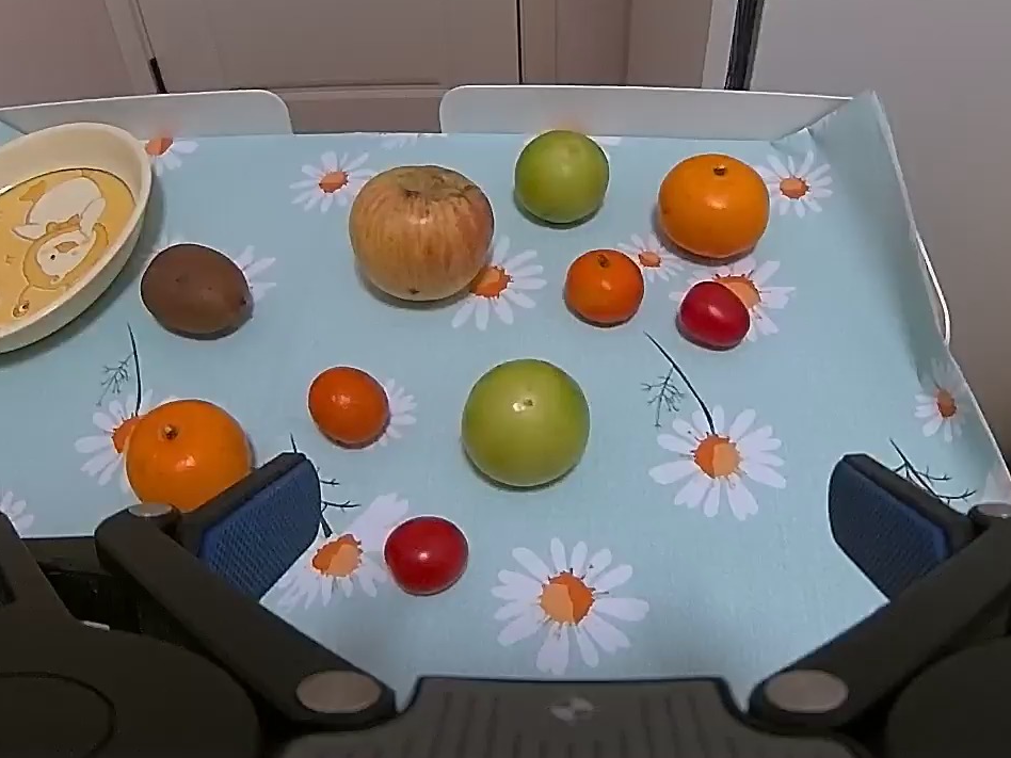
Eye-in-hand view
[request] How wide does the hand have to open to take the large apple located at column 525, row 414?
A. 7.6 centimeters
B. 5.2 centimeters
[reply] B
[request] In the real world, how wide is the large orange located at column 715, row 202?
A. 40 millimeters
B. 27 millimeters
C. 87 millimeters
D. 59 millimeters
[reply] D
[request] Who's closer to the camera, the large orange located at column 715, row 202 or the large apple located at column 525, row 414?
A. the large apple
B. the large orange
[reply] A
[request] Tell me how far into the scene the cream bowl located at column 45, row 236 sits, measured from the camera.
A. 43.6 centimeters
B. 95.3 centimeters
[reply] A
